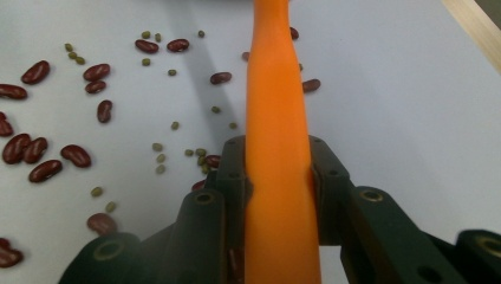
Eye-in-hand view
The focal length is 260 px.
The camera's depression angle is 63 degrees.
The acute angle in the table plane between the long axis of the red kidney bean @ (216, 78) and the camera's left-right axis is 18 degrees.
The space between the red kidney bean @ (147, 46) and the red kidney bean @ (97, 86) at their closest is 3.3 cm.
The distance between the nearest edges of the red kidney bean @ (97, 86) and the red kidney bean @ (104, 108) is 0.8 cm.
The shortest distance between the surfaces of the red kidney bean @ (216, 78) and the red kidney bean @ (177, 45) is 2.8 cm.
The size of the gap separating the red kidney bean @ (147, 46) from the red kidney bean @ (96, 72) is 2.3 cm.
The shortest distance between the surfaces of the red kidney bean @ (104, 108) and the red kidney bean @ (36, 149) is 2.7 cm.
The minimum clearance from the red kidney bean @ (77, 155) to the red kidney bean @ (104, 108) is 1.8 cm.
